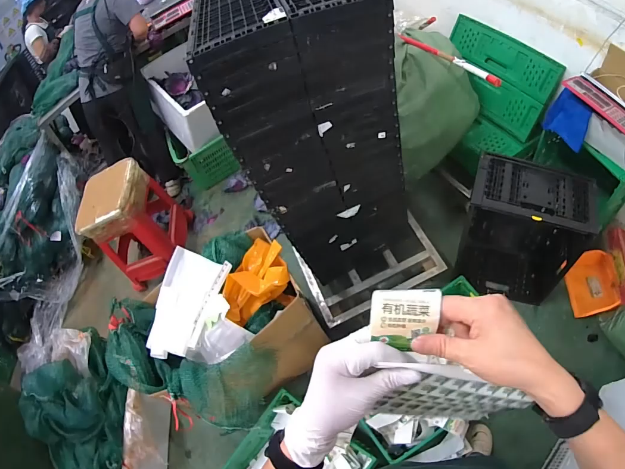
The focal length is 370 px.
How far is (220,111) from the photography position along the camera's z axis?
707mm

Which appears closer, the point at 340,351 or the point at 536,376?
the point at 536,376

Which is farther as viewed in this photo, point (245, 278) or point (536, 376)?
point (245, 278)

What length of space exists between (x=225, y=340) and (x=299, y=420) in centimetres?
77.6

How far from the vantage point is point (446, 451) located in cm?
104.1

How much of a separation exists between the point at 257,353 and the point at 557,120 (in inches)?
49.59

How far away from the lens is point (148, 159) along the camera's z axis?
2.225 meters

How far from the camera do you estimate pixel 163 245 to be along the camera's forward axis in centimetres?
165.8

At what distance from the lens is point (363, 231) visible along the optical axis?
4.072ft

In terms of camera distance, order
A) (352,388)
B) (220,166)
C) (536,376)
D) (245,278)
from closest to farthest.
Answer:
1. (536,376)
2. (352,388)
3. (245,278)
4. (220,166)

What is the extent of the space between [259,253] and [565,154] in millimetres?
1445

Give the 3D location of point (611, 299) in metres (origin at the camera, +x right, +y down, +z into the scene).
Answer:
(1.317, 0.285, 1.216)

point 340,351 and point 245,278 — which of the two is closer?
point 340,351

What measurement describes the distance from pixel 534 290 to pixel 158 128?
7.370 ft

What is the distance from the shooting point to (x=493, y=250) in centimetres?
145.7

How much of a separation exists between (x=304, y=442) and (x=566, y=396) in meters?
0.232

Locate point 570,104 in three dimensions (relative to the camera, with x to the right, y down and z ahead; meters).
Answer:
(0.836, -0.471, 0.958)

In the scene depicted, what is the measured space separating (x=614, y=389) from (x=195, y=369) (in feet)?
3.955

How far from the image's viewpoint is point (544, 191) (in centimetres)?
94.3

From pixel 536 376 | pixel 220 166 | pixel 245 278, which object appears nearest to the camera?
pixel 536 376

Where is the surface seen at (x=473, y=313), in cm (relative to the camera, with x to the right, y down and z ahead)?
(12.6, 6.3, 26.4)

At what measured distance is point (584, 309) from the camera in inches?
48.58

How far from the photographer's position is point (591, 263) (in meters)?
1.347
